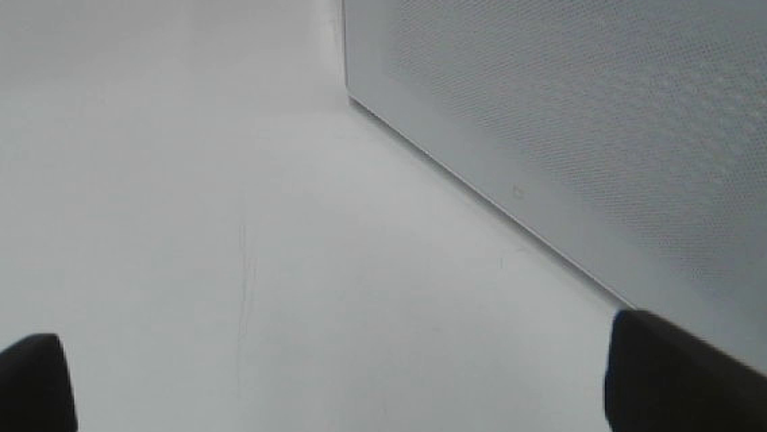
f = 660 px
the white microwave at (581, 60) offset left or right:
4.9 in right.
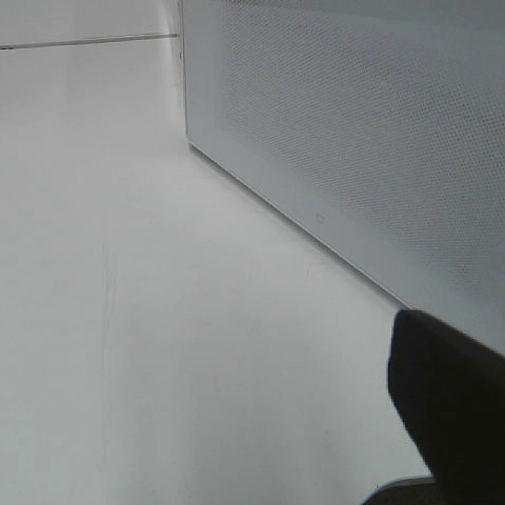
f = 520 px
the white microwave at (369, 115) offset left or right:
4.9 in right.
